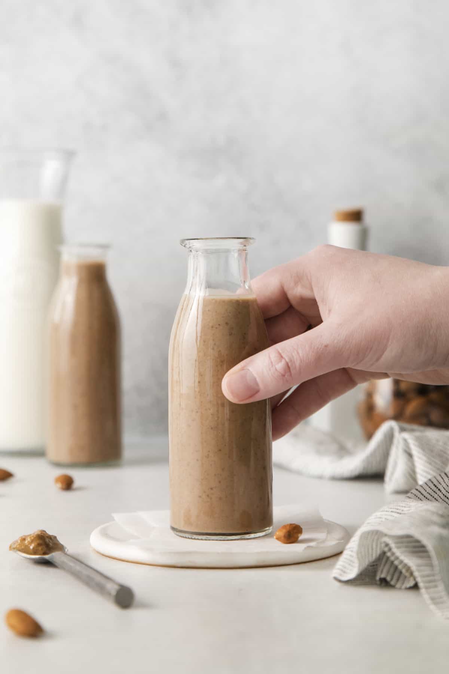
Actual length of the blurred background bottle located at (347, 402), please. Use centimeters.
19.9 centimetres
What's the grasp width for the glass jar located at (203, 407)? Use centimeters.
5.2 centimetres
The spoon handle width? Use centimeters.
0.9 centimetres
Length of the glass jar located at (203, 407)? Use centimeters.
15.6 centimetres
What's the blurred background bottle located at (347, 402)'s width? Use centimeters.
4.3 centimetres
Out of the glass jar located at (203, 407) and the blurred background bottle located at (347, 402), which is closer in?
the glass jar
